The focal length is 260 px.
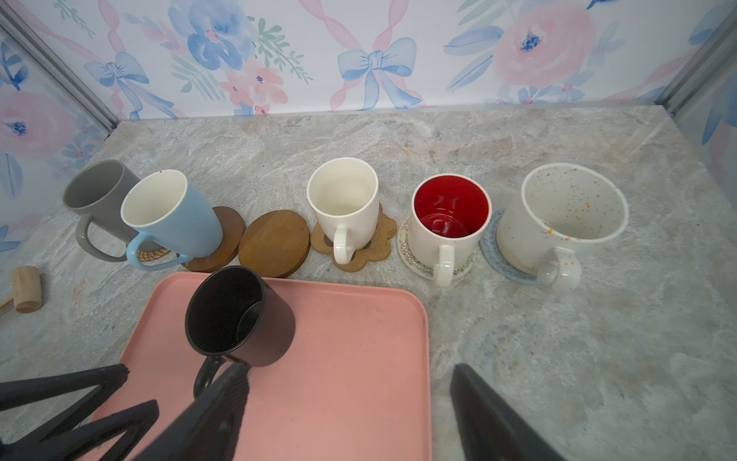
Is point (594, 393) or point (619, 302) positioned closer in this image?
point (594, 393)

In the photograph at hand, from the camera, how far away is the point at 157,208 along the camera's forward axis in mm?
354

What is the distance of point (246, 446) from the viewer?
27.2 cm

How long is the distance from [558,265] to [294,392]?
0.955 ft

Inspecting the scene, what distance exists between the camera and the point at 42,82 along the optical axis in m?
0.56

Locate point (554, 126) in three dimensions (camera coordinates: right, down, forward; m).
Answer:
(0.346, -0.163, 0.432)

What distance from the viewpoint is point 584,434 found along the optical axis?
0.24 meters

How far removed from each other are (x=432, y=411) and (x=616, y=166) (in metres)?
0.42

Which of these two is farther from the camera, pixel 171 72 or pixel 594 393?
pixel 171 72

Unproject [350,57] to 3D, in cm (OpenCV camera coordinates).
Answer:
(0.4, -29.8, 47.8)

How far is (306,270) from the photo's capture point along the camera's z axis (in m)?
0.37

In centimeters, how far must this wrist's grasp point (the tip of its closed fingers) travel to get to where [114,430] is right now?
15.8

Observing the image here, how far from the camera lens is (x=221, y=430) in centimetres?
7.5

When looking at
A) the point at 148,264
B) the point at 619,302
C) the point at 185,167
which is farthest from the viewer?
the point at 185,167

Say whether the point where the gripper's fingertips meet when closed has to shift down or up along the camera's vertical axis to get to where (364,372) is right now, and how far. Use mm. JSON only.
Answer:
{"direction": "down", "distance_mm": 98}

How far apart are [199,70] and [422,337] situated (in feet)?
2.06

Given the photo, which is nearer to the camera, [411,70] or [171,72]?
[411,70]

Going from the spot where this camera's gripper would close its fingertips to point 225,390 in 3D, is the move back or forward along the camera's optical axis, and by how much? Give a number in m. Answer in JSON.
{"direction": "back", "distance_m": 0.017}

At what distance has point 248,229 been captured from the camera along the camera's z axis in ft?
1.32

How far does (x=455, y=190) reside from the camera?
314mm

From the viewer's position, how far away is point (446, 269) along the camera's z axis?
268 mm

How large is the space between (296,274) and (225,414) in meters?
0.29

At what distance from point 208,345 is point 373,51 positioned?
1.617 ft

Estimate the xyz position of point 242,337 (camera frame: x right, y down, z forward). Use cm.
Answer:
(-13.1, 12.5, 32.3)

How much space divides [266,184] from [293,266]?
17.3cm

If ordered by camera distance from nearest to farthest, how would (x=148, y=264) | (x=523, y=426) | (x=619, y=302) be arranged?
(x=523, y=426) → (x=619, y=302) → (x=148, y=264)

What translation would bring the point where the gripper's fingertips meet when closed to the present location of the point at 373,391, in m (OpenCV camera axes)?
(0.028, 0.113, 0.186)
